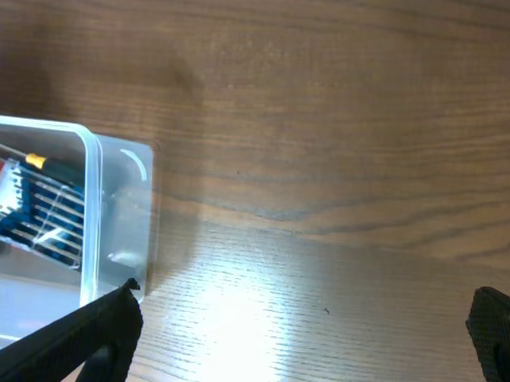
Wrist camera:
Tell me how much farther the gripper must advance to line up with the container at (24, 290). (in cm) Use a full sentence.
The approach depth from the fingertips to the container is about 22.0cm.
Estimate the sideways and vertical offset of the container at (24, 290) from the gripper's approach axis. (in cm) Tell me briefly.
Go 30.4cm to the left and 18.4cm down.
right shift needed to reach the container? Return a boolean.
False
